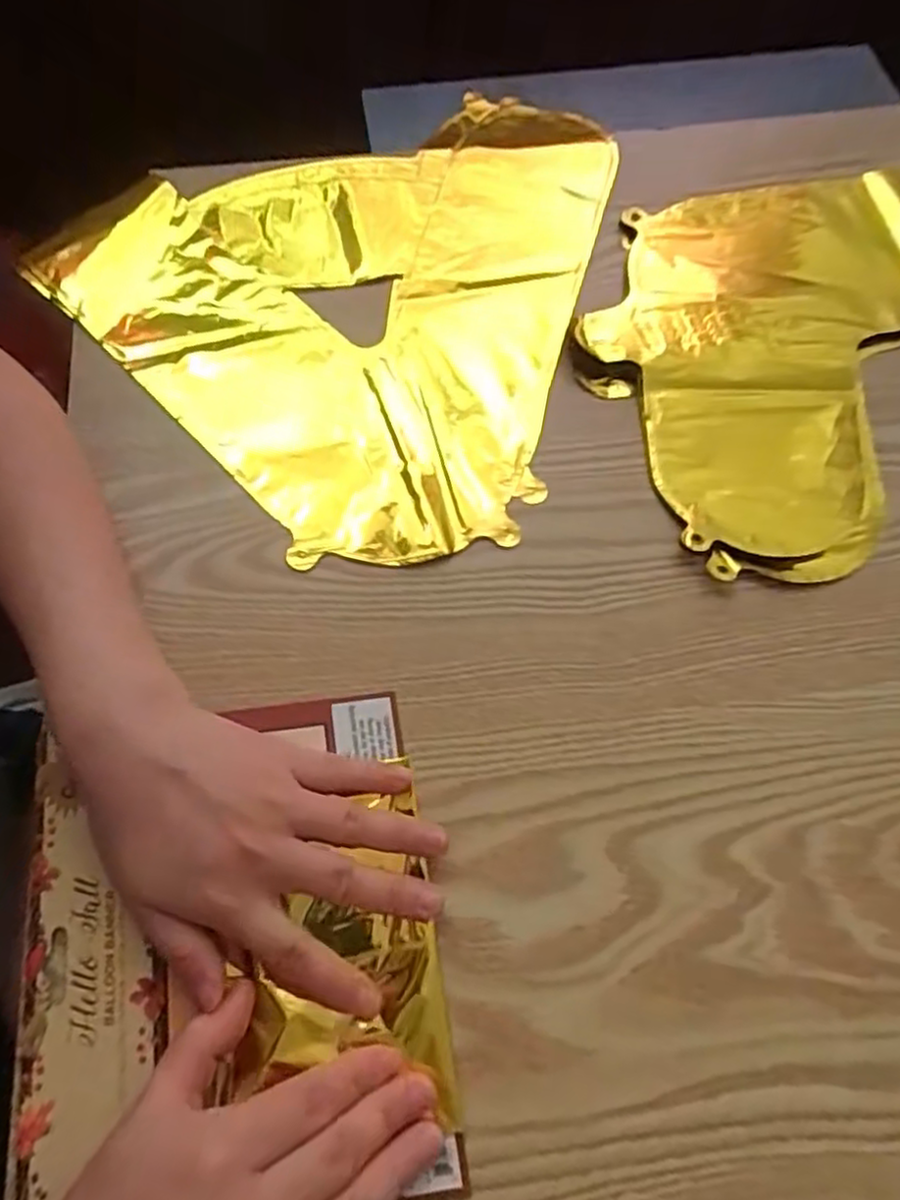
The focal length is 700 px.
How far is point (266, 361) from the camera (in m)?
0.417
